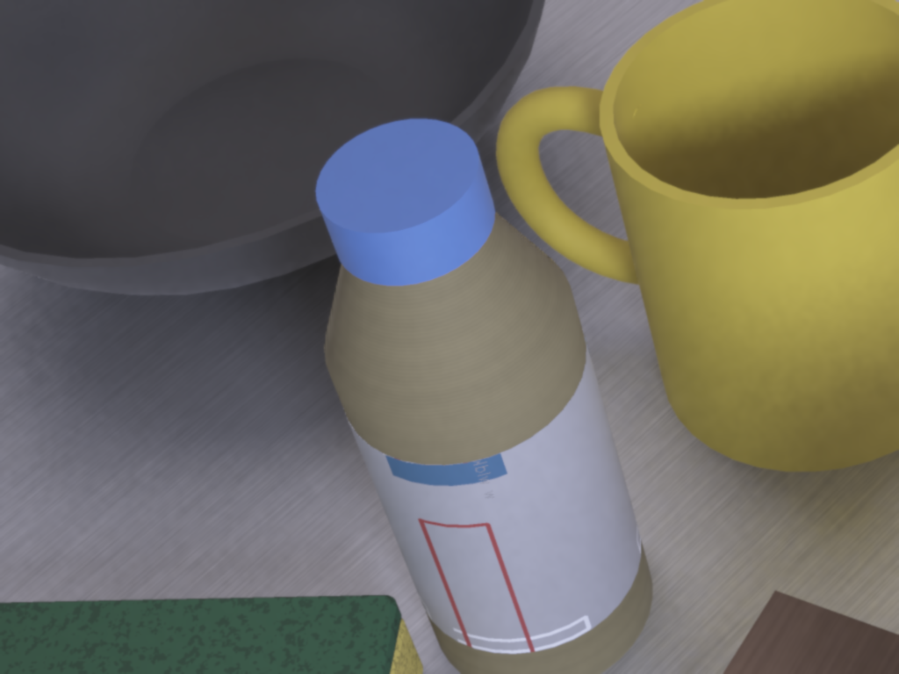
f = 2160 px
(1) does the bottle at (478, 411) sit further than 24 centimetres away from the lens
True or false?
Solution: true
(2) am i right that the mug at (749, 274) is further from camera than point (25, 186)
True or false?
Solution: false
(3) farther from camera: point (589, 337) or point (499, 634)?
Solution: point (589, 337)
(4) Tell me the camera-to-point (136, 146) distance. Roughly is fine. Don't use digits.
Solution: sixty-one centimetres
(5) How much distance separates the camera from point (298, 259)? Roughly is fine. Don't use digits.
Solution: fifty-two centimetres
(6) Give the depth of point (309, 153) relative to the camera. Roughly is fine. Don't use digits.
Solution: fifty-nine centimetres
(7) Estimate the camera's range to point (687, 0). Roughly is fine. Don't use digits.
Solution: sixty-one centimetres
